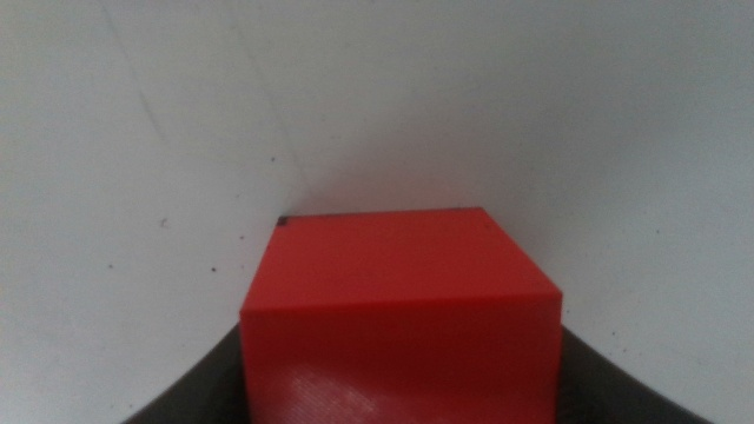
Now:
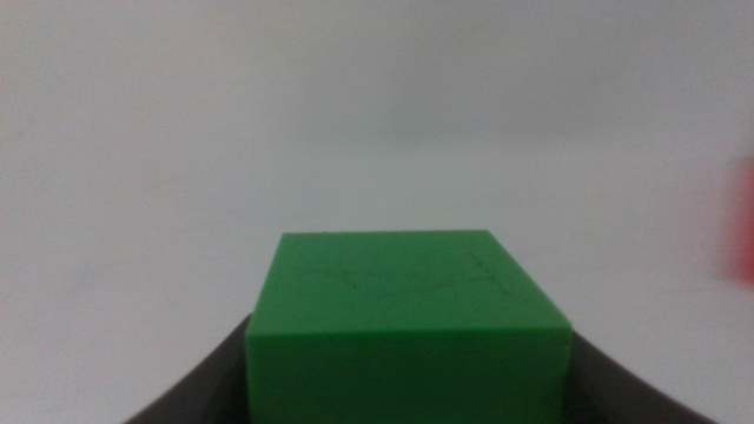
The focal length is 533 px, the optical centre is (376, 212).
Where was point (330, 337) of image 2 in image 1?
moved
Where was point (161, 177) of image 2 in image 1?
out of view
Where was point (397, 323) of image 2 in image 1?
moved
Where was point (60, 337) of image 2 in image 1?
out of view
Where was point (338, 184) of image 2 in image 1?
out of view
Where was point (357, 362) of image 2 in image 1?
moved
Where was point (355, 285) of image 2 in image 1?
moved
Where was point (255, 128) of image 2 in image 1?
out of view
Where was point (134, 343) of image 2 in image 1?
out of view
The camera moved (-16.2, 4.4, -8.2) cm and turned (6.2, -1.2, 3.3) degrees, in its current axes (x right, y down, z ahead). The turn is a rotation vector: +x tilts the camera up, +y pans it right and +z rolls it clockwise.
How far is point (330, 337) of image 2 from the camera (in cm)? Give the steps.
Match in image 1: it moved, so can't triangulate
Estimated depth ≈ 8.8 cm
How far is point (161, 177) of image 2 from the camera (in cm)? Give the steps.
Match in image 1: out of view, so can't triangulate
Estimated depth ≈ 19.4 cm
